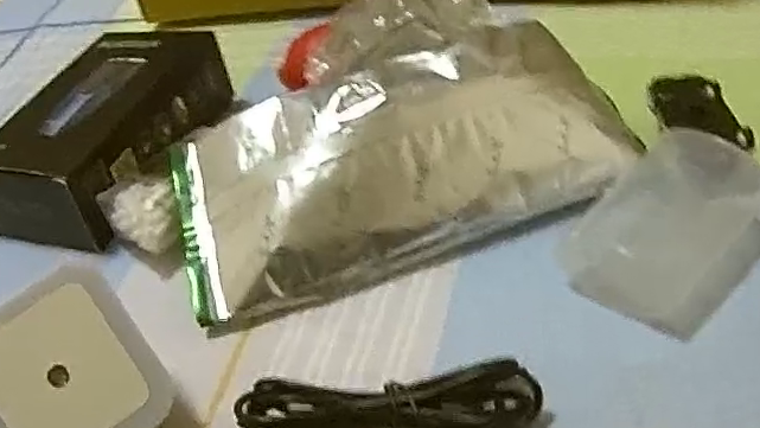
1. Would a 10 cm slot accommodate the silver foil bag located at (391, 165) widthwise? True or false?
true
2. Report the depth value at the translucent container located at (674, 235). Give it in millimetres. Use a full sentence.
The translucent container located at (674, 235) lies at roughly 345 mm from the camera.
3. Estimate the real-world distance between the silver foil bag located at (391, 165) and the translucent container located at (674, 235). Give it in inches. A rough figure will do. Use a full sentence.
The 3D distance between the silver foil bag located at (391, 165) and the translucent container located at (674, 235) comes to 4 in.
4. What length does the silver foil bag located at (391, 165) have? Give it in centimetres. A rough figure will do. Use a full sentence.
The span of the silver foil bag located at (391, 165) along its longest direction is 18 cm.
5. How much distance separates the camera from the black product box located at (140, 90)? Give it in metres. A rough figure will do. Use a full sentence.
The black product box located at (140, 90) lies at roughly 0.39 m from the camera.
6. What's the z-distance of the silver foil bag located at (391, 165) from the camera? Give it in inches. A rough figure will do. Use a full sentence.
The silver foil bag located at (391, 165) has a depth from the camera of 13 in.
